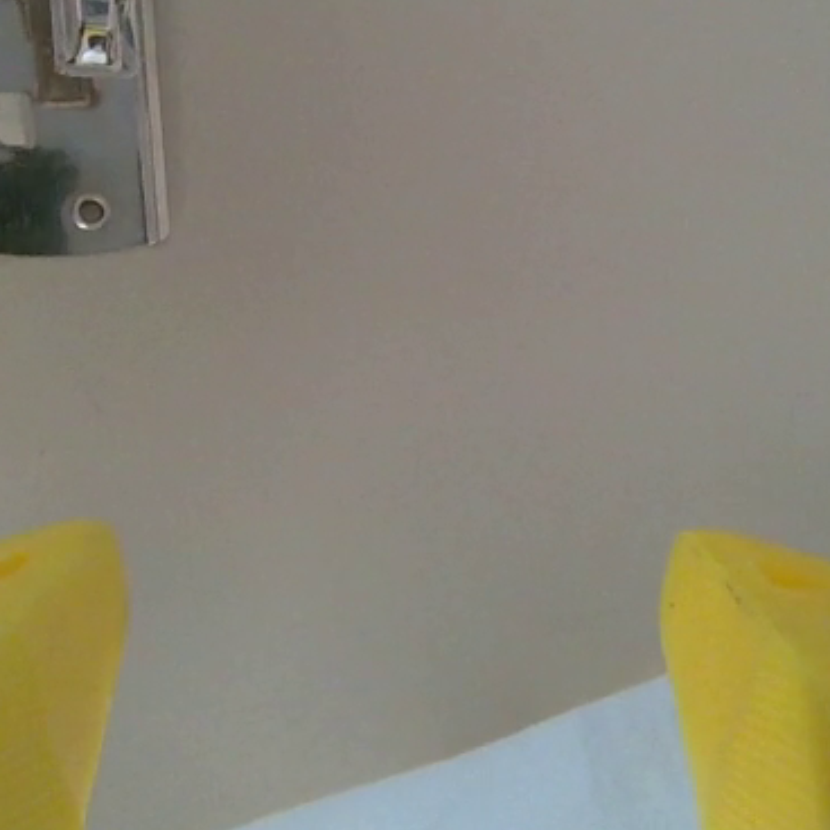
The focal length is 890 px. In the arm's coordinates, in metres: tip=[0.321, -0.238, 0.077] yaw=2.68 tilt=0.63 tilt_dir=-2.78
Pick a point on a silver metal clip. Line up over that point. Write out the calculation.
Silver metal clip: pixel (41, 10)
Where the gripper would land: (238, 446)
Offset right in the image ≈ -0.030 m
Offset up in the image ≈ 0.070 m
Image right, in the arm's axes = (cos(yaw), sin(yaw)) = (cos(2.68), sin(2.68)) = (-0.895, 0.445)
Image up, in the arm's axes = (-sin(yaw), cos(yaw)) = (-0.445, -0.895)
Move = offset right × image right + offset up × image up = -0.030 × (-0.895, 0.445) + 0.070 × (-0.445, -0.895) = (-0.004, -0.076) m
New position = tip + move = (0.321, -0.238) + (-0.004, -0.076) = (0.317, -0.314) m
Distance to move = √((-0.004)² + (-0.076)²) = 0.076 m
Lined up before the move (within 0.02 m)? 0.076 ≥ 0.02, so no
